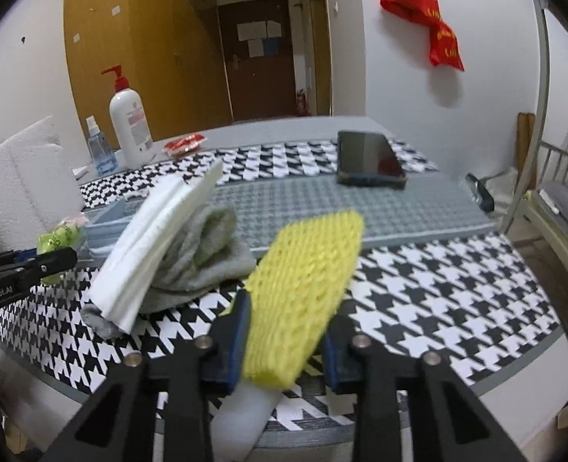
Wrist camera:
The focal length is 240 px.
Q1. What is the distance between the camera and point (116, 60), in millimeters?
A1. About 890 millimeters.

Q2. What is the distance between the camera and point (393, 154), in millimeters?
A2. About 274 millimeters.

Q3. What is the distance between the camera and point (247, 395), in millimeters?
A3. About 88 millimeters.

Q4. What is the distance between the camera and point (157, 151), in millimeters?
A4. About 421 millimeters.

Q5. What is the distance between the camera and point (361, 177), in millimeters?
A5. About 236 millimeters.

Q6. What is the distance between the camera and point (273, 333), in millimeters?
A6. About 94 millimeters.

